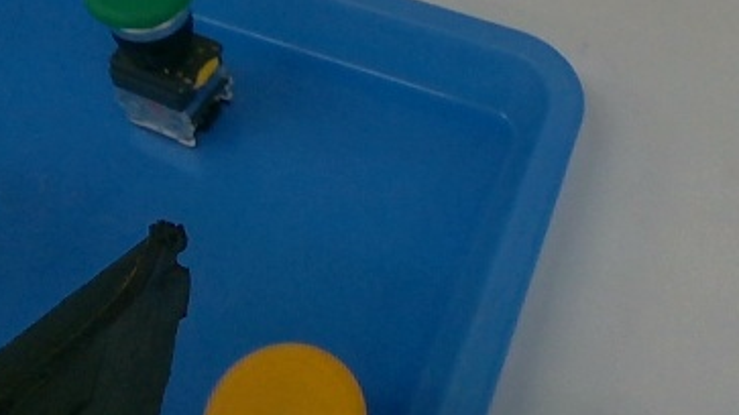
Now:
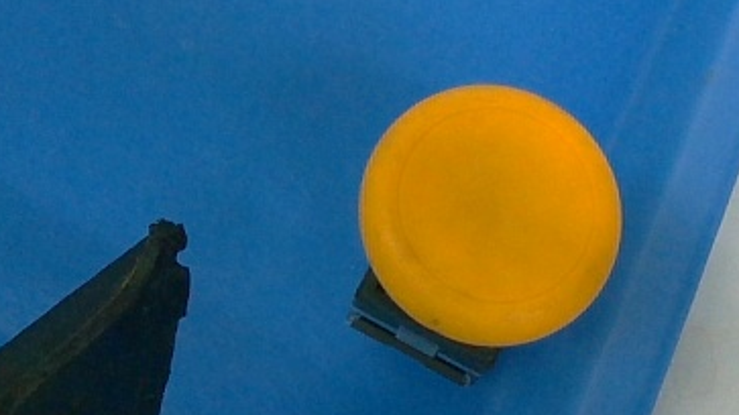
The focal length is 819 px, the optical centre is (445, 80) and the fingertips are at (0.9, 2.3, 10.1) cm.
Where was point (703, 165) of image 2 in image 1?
[474, 371]
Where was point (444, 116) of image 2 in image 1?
[252, 368]
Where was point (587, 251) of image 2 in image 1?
out of view
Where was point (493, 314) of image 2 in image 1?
out of view
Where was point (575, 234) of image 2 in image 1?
out of view
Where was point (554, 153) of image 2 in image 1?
[319, 382]
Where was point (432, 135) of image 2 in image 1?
[244, 381]
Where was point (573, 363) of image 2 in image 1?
out of view
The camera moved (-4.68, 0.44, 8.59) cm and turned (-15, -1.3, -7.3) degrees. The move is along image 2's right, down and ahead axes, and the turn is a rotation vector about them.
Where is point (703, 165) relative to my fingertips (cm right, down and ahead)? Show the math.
Same point in image 1: (474, 371)
Lens distortion: small
With the camera's turn undone = (474, 371) rotated by (15, 1.3, 7.3) degrees = (469, 148)
Shift in x = 469 - 703 = -234 px
Pixels from centre = 469 - 445 = 24 px
Depth = (focal length · move right - pixels from centre · move ahead) / shift = (819 · (-4.68) - 24 · 8.59) / (-234) = (-3832.92 - 206.16) / (-234) = -4039.08 / (-234) = 17.3 cm
Right of the camera = (x - centre x) · depth / focal length = (703 - 445) · 17.3 / 819 = 5.4 cm
Down from the camera = (y - centre y) · depth / focal length = (165 - 80) · 17.3 / 819 = 1.8 cm
Offset = (right, down, depth) - fingertips = (5.4, 1.8, 17.3) - (0.9, 2.3, 10.1) = (4.5, -0.5, 7.2) cm
If I closed now, would that point be between the fingertips? no
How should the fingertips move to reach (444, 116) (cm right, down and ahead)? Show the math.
Same point in image 1: (252, 368)
Lens distortion: small
With the camera's turn undone = (252, 368) rotated by (15, 1.3, 7.3) degrees = (261, 119)
Shift in x = 261 - 444 = -183 px
Pixels from centre = 261 - 445 = -184 px
Depth = (focal length · move right - pixels from centre · move ahead) / shift = (819 · (-4.68) - (-184) · 8.59) / (-183) = (-3832.92 - (-1580.56)) / (-183) = -2252.36 / (-183) = 12.3 cm
Right of the camera = (x - centre x) · depth / focal length = (444 - 445) · 12.3 / 819 = 0.0 cm
Down from the camera = (y - centre y) · depth / focal length = (116 - 80) · 12.3 / 819 = 0.5 cm
Offset = (right, down, depth) - fingertips = (0.0, 0.5, 12.3) - (0.9, 2.3, 10.1) = (-0.9, -1.8, 2.2) cm
If I closed now, would that point be between the fingertips? no
